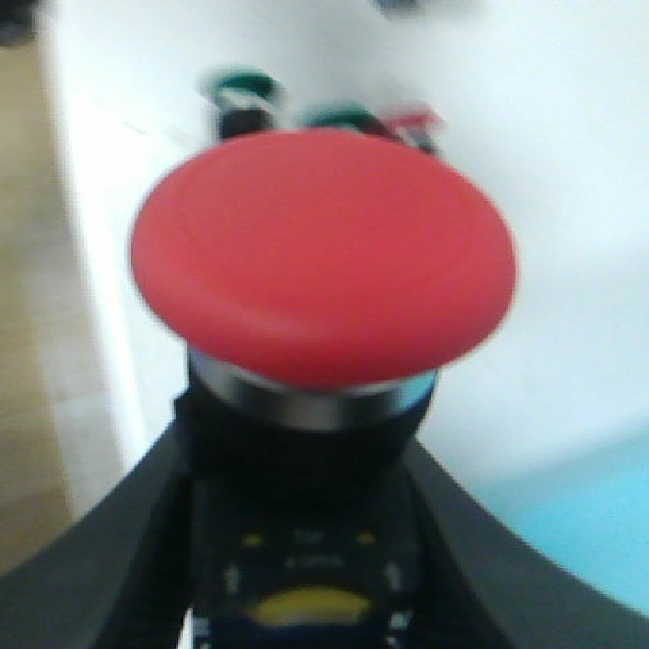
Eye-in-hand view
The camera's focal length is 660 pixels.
Measure the width of the red cap from the image.
A. 44 millimetres
B. 16 millimetres
C. 26 millimetres
A
